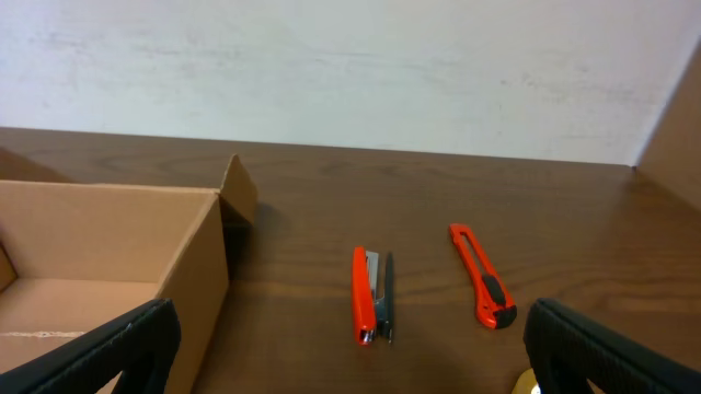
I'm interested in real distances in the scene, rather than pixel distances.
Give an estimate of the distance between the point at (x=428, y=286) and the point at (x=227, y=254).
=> 204 mm
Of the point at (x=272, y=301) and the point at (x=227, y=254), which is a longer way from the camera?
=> the point at (x=227, y=254)
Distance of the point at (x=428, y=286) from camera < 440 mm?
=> yes
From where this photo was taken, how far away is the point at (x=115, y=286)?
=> 312 mm
